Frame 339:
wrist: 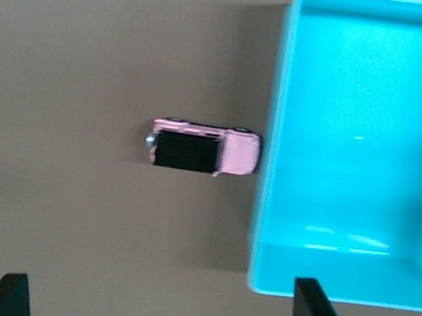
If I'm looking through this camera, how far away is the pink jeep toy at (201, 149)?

20.0 in

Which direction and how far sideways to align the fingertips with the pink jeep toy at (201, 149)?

right 0.8 in

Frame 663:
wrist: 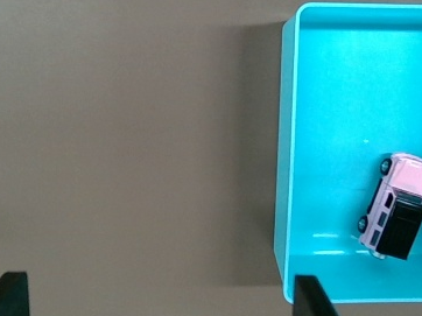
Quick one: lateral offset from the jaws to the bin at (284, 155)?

right 4.5 in

